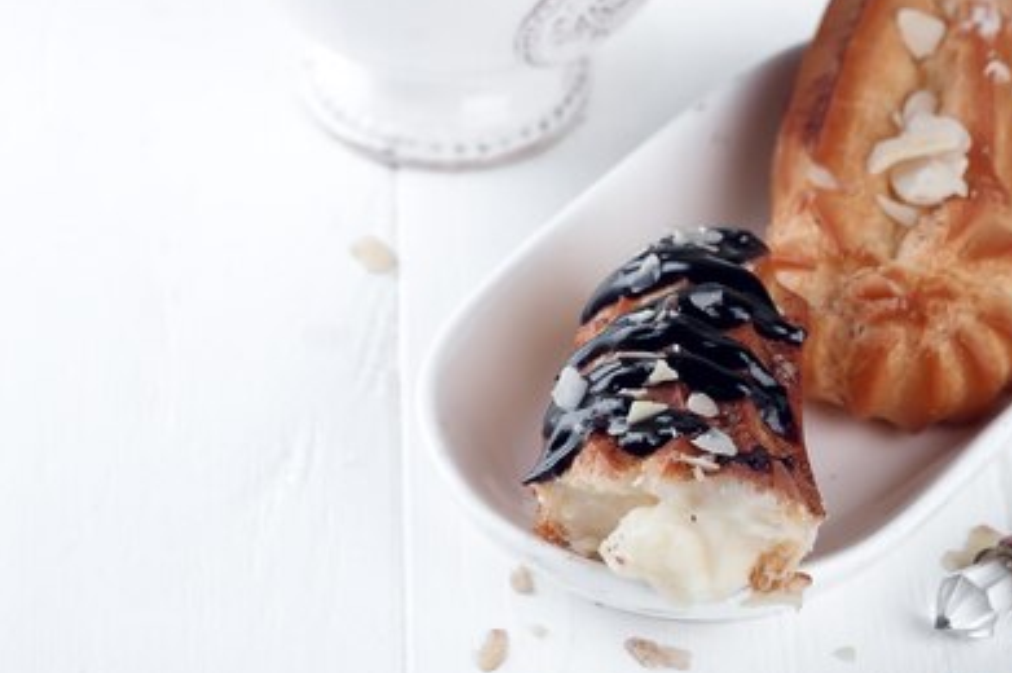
From the lens, the chocolate icing topping is about 616 mm away.
The real width of the chocolate icing topping is roughly 41 mm.
Taking its longest dimension, the coffee cup foot base measures about 53 mm.
The z-distance from the camera to the plain baked eclair is 659 mm.
Measured point to point, the coffee cup foot base at 443,112 and the plain baked eclair at 922,185 are 101 mm apart.
